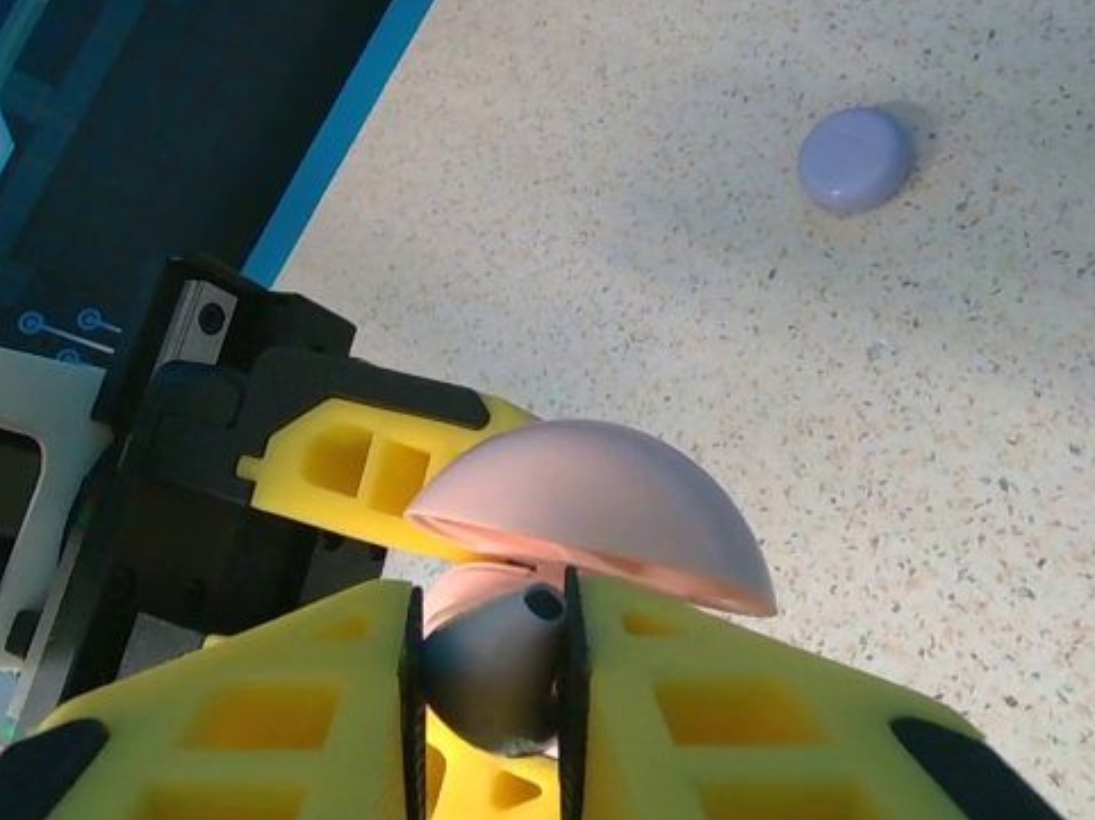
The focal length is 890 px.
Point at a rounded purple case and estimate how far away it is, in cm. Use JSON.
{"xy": [859, 160], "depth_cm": 39.4}
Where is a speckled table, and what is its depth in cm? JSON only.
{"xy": [1023, 422], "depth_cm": 33.1}
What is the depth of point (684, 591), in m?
0.100
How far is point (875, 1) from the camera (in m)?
0.441
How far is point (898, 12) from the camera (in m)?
0.431
